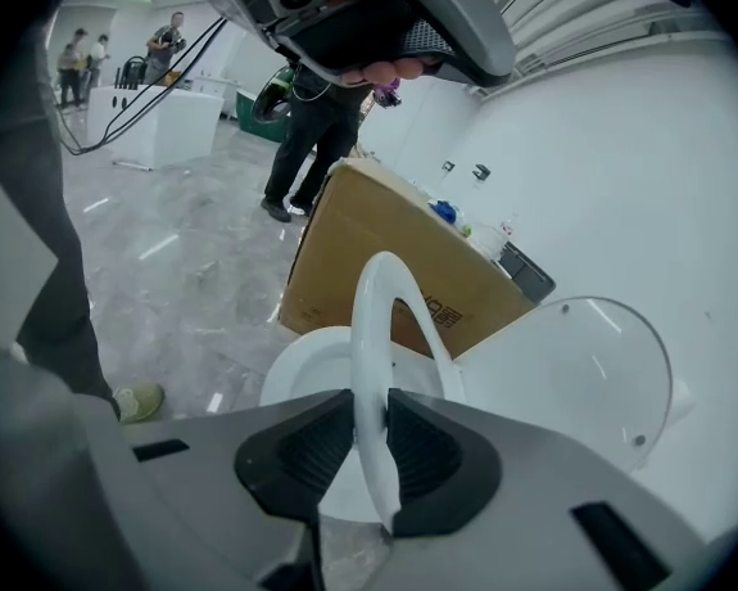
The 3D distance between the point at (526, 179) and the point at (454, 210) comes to 29.0 inches.
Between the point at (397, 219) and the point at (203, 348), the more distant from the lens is the point at (203, 348).
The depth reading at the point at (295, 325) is 28.5 inches.
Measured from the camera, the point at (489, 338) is 16.8 inches away.
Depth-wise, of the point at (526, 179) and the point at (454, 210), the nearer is the point at (454, 210).
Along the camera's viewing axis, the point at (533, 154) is 34.2 inches out.
